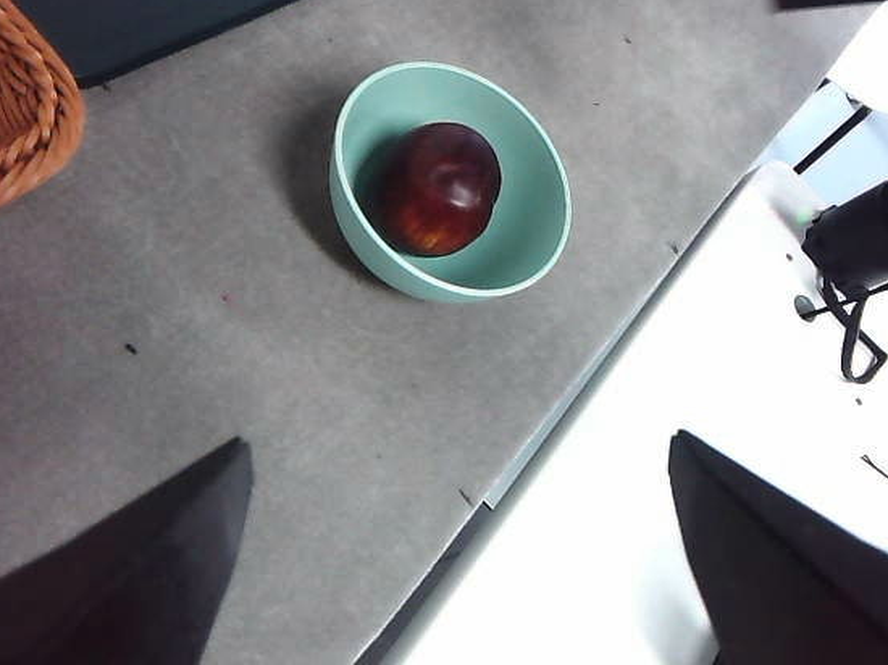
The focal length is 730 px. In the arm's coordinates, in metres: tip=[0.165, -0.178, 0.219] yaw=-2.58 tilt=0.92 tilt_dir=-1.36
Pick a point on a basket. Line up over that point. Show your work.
Basket: pixel (7, 99)
Going straight down, the gripper lands at: (258, 579)
Gap right in the picture ≈ -0.116 m
Gap up in the picture ≈ 0.148 m
Picture right, in the arm's axes = (cos(yaw), sin(yaw)) = (cos(-2.58), sin(-2.58)) = (-0.846, -0.533)
Picture up, in the arm's axes = (-sin(yaw), cos(yaw)) = (0.533, -0.846)
Move = gap right × picture right + gap up × picture up = -0.116 × (-0.846, -0.533) + 0.148 × (0.533, -0.846) = (0.177, -0.063) m
New position = tip + move = (0.165, -0.178) + (0.177, -0.063) = (0.342, -0.241) m
Length of the move = √(0.177² + (-0.063)²) = 0.188 m
Lined up before the move (within 0.02 m)? 0.188 ≥ 0.02, so no
